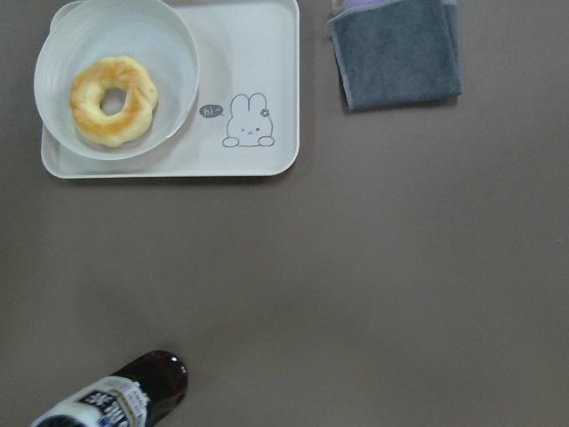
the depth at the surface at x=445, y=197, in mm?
437 mm
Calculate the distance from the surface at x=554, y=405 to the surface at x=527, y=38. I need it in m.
0.381 m
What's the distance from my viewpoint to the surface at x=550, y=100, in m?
0.434 m
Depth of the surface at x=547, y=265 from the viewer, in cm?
41.7 cm
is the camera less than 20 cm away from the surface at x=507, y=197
no
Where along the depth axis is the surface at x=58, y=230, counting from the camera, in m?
0.486 m
